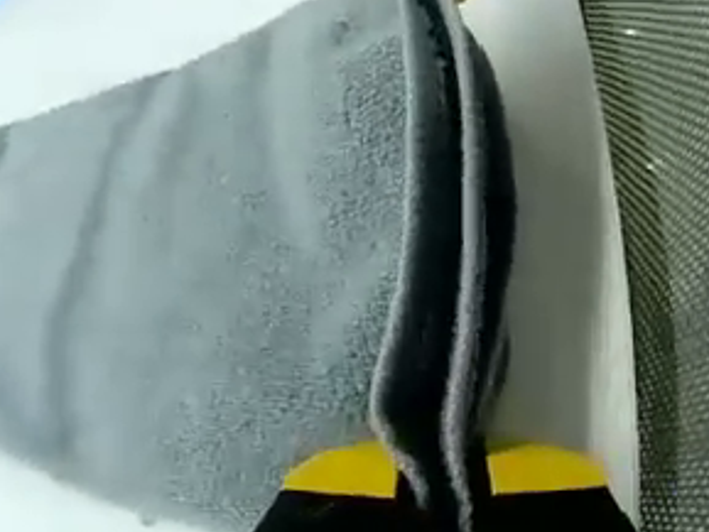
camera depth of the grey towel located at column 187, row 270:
7.1 in.
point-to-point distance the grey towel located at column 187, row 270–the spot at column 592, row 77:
6.4 in.
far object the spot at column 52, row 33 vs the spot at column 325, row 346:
The spot at column 52, row 33.
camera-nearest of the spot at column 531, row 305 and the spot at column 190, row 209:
The spot at column 531, row 305.
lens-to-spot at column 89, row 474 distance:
6.9 in.
